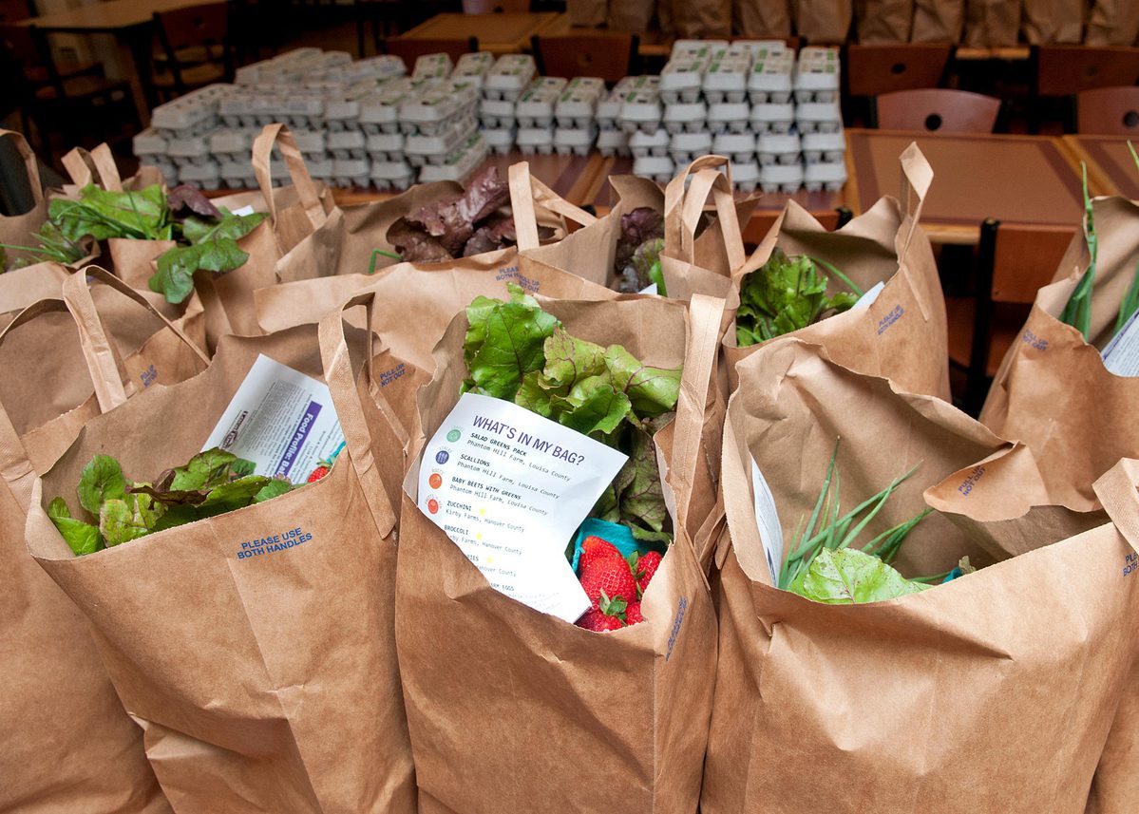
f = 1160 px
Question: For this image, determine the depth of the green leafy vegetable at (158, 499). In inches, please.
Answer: 43.8

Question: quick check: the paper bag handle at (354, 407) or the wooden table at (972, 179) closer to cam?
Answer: paper bag handle

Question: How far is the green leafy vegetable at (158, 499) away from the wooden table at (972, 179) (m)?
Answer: 1.837

